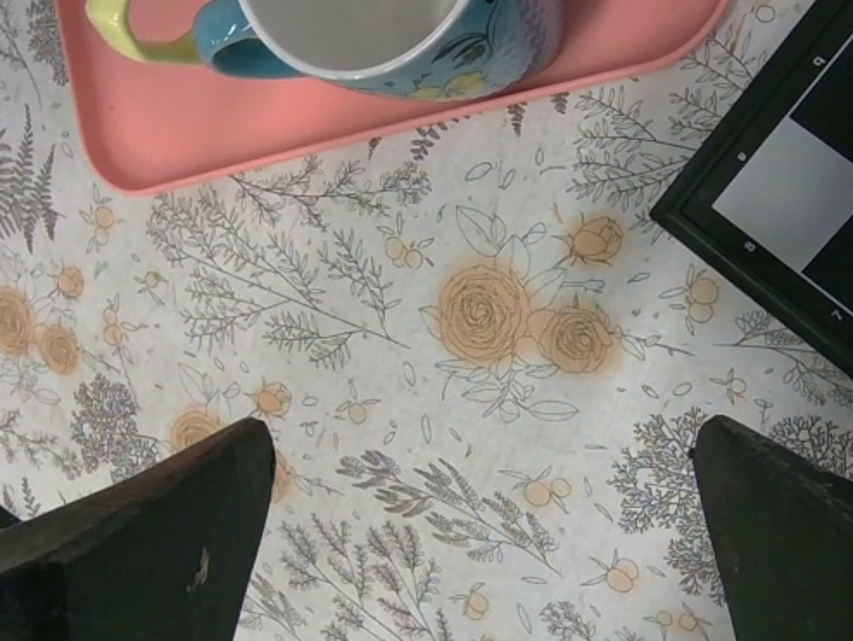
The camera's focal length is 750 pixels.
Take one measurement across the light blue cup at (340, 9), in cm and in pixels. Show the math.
Real size ≈ 11.2 cm
Edge pixels: (201, 9), (562, 9)
Size in pixels = 562 - 201 = 361 px
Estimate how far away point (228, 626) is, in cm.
12.4
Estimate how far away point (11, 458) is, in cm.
43.6
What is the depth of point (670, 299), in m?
0.279
